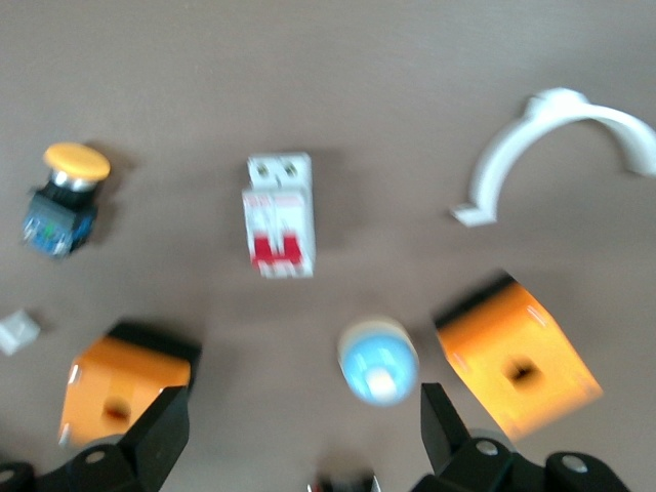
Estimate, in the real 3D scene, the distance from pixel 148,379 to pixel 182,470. about 17.0 cm
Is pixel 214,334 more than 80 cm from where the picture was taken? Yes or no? no
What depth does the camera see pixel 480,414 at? about 36.2 cm
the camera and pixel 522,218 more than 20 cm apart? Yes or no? yes
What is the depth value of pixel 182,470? about 40.0 cm
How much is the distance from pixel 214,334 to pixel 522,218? about 26.8 cm
